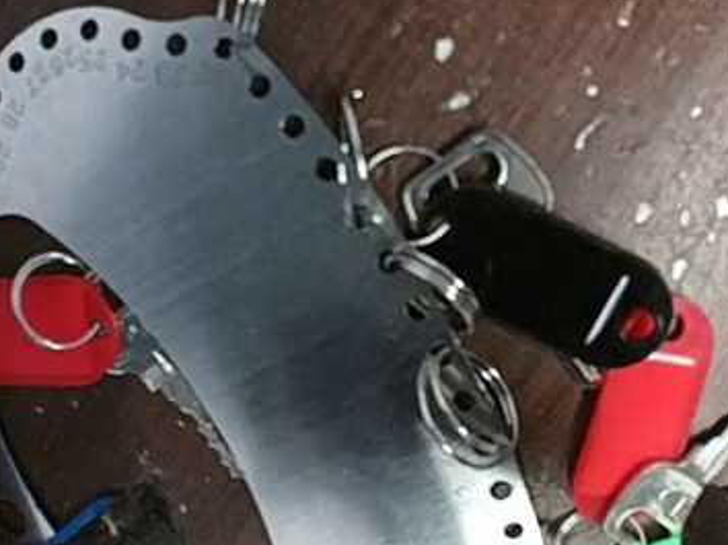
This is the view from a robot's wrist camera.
[request] If a hand at the photo's centre reaches for the black tag at (543,266), does it go right or left?
A: left
B: right
[reply] B
[request] Taking the top-left corner as the origin, which would have the minimum y pixel coordinate, the black tag at (543,266) or the red tag at (646,408)?
A: the red tag
B: the black tag
[reply] B
